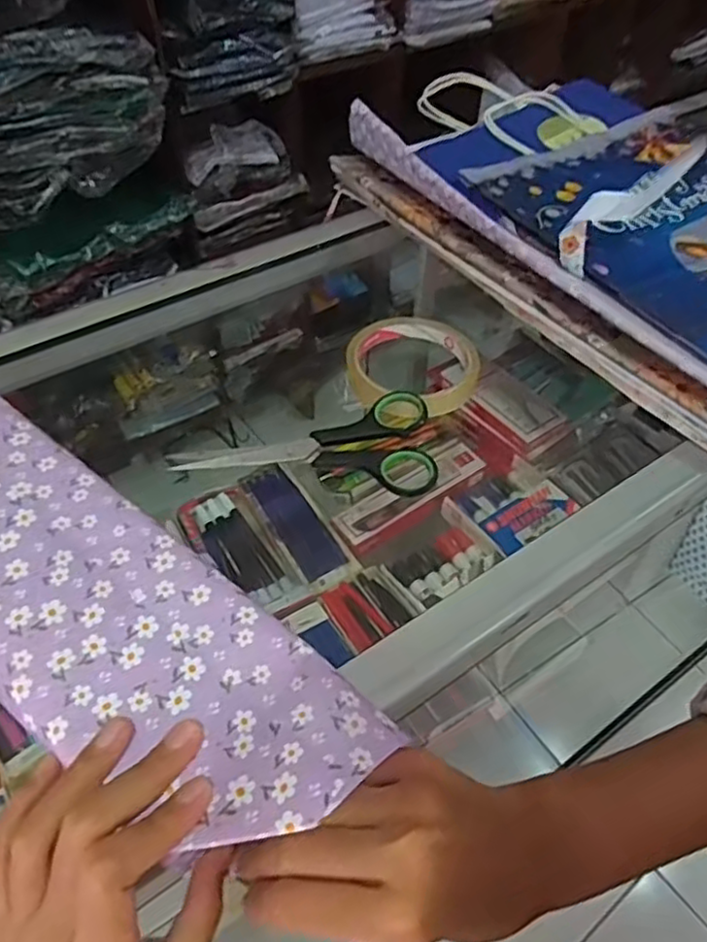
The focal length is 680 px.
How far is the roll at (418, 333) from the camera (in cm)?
46.8
